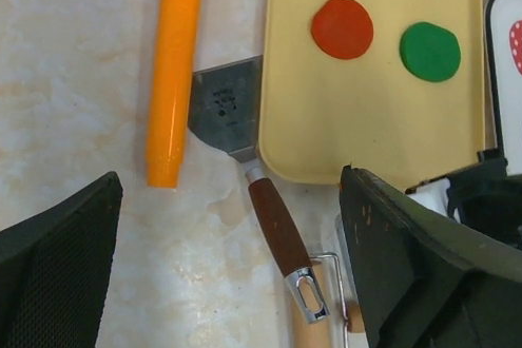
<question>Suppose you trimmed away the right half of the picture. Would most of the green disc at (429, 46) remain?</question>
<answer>no</answer>
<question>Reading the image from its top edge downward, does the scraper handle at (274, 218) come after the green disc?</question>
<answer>yes</answer>
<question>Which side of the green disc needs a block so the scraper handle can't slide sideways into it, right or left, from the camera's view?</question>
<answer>left</answer>
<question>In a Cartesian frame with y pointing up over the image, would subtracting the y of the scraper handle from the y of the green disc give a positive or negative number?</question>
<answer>positive</answer>
